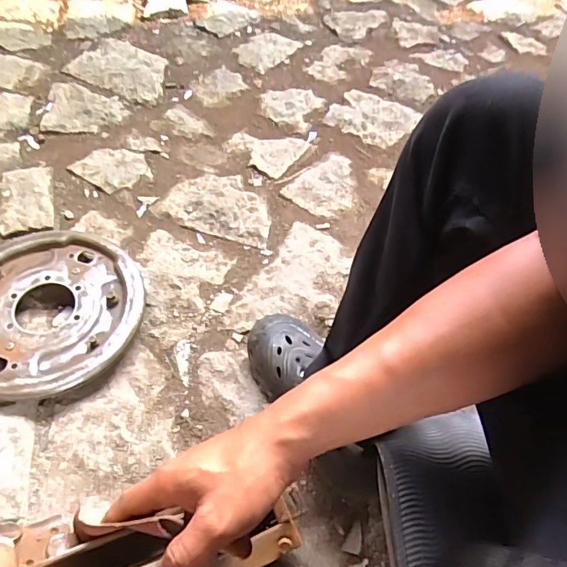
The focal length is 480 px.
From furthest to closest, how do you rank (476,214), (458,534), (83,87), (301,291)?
(83,87)
(301,291)
(458,534)
(476,214)

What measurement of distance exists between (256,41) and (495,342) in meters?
1.165

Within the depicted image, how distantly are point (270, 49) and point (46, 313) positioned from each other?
866 mm

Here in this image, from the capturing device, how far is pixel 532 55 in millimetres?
1274

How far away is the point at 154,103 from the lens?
1080 millimetres

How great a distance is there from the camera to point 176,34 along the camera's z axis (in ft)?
4.089

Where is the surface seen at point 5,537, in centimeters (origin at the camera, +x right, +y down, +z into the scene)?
(-18.3, 16.7, 29.4)

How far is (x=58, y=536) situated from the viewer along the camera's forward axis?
31.5 cm

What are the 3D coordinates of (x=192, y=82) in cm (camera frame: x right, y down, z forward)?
(-21.6, -46.9, 113.8)

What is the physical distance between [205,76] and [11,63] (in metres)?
0.453

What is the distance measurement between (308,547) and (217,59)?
3.574ft

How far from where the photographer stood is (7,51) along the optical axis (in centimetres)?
116.7

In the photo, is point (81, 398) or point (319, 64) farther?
point (319, 64)

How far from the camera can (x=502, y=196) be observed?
370 millimetres

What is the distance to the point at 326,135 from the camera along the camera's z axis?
3.494 feet

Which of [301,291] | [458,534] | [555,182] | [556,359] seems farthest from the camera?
[301,291]

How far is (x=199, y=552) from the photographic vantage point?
0.267 metres

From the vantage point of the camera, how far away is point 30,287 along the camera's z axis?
74.2cm

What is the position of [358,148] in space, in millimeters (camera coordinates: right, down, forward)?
(156, -282, 1038)

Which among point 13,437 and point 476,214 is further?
point 13,437

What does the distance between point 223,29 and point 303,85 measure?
30.0 centimetres

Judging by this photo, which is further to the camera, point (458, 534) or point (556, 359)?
point (458, 534)

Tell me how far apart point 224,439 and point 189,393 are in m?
0.396
